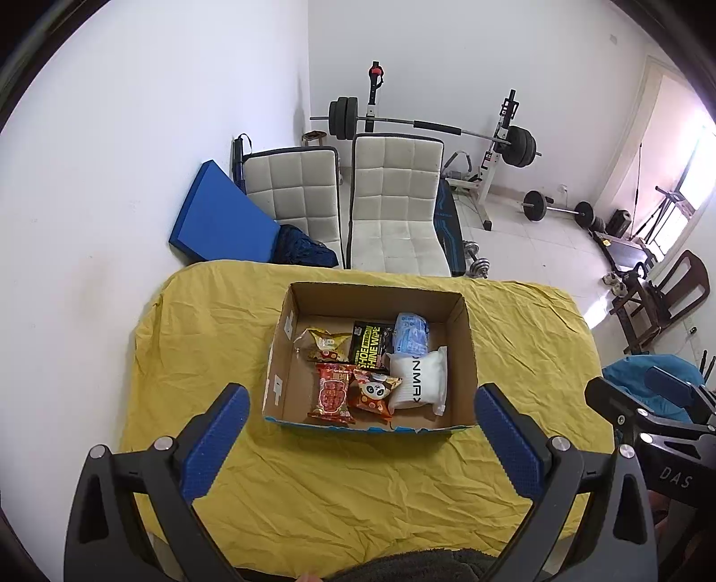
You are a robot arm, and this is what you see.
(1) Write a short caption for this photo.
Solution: An open cardboard box of packaged goods sits on a yellow cloth in a room with exercise equipment.
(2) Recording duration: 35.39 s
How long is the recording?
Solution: 35.39 s
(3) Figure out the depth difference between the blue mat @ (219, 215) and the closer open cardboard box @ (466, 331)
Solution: 9.8 inches.
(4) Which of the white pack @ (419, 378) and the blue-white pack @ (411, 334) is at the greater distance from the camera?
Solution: The blue-white pack.
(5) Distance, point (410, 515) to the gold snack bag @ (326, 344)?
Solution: 13.9 inches.
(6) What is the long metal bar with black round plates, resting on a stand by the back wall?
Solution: A barbell
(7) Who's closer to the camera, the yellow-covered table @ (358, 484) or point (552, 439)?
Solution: Point (552, 439).
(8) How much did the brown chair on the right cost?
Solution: Can't tell from the photo
